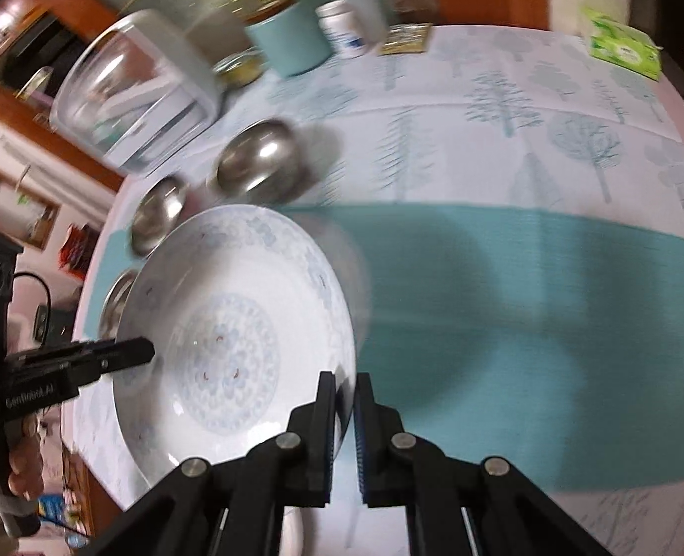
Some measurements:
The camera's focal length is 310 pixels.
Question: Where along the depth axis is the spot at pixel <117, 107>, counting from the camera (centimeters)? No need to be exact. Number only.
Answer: 35

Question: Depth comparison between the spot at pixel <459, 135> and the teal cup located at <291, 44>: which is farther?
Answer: teal cup located at <291, 44>

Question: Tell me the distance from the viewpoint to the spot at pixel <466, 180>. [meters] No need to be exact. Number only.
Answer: 0.26

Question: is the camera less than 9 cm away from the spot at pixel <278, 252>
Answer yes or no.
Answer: No

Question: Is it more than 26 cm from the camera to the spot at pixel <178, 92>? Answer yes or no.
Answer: Yes

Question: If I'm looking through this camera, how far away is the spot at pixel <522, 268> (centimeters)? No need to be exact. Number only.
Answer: 21

